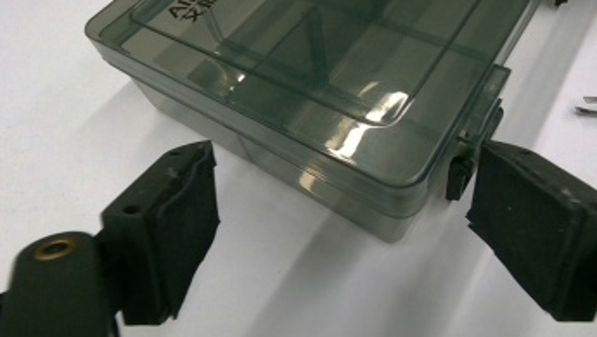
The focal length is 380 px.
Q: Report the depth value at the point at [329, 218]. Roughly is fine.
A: Maybe 5 inches.
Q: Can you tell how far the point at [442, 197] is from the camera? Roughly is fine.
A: That's 5 inches.
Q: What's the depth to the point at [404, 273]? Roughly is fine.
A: I'd say 5 inches.
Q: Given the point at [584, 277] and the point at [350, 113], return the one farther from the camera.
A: I think the point at [350, 113].
